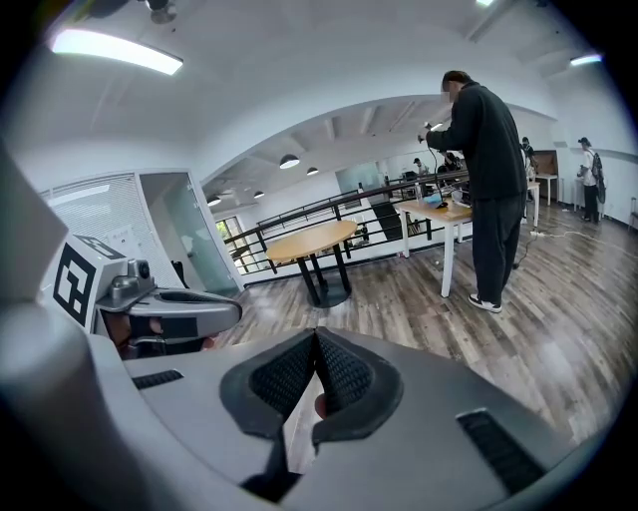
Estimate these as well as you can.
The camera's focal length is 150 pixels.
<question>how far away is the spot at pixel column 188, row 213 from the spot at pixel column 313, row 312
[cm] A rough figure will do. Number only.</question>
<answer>260</answer>
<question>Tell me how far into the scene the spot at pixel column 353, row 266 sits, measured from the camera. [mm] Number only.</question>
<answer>2148</answer>
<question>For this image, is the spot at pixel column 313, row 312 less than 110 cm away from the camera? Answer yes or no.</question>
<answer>No</answer>
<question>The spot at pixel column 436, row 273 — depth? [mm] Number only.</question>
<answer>1399</answer>
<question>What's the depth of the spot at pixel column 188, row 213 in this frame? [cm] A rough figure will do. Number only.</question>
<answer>210</answer>
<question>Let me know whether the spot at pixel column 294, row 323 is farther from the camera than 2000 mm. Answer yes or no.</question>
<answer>No</answer>
